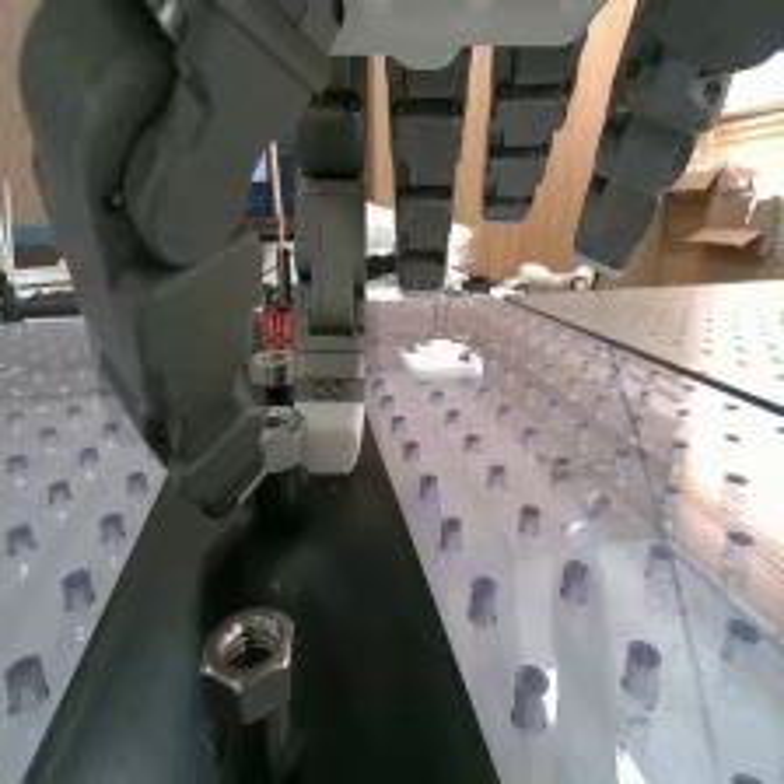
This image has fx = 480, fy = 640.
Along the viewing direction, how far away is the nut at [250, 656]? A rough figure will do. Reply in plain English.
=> 7 centimetres, roughly.
